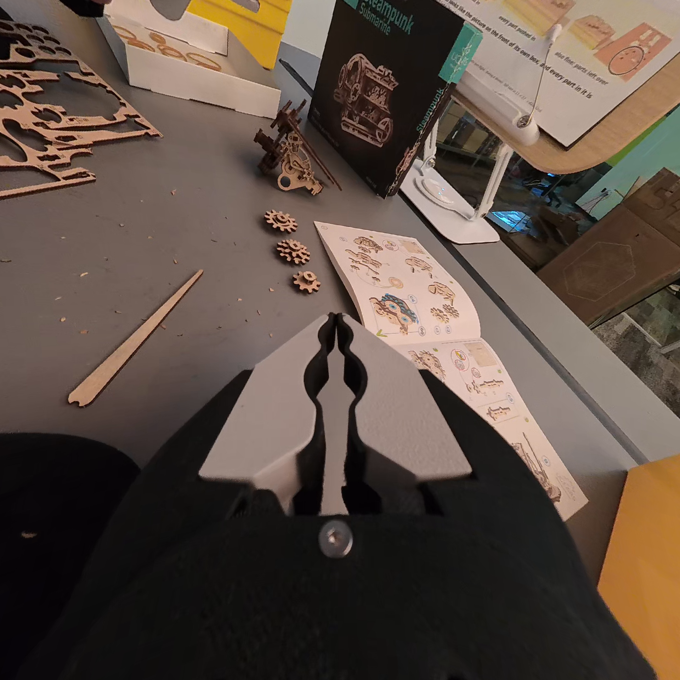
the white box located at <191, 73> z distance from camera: 31 cm
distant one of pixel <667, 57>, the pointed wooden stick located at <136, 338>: pixel <667, 57>
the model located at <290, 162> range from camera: 28 cm
